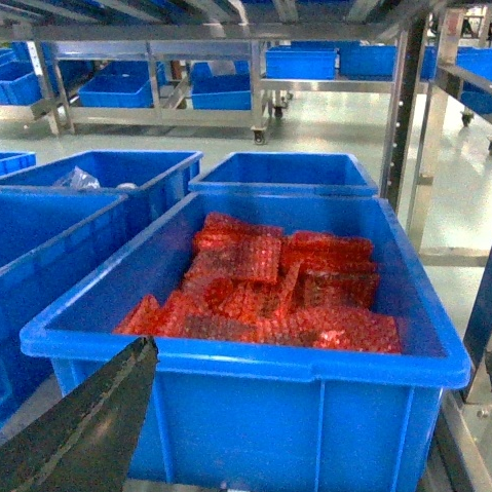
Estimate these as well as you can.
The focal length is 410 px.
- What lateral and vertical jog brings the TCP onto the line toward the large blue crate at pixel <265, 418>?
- 2.5 cm left and 20.6 cm down
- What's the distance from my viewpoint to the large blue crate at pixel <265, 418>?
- 32.6 cm
